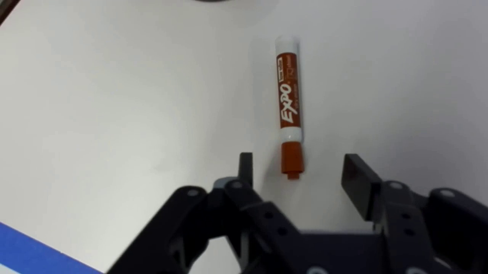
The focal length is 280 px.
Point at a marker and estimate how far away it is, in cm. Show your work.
Position in the image: (285, 43)
Edges: (286, 36), (293, 179)
Size in the image = √((293 − 286)² + (179 − 36)²) = 143 px
True size ≈ 12.5 cm
Distance from the camera = focal length × true size ÷ size in the image = 280 × 12.5 ÷ 143 = 24.5 cm
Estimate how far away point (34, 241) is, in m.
0.20
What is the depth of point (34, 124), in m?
0.23
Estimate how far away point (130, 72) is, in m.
0.24
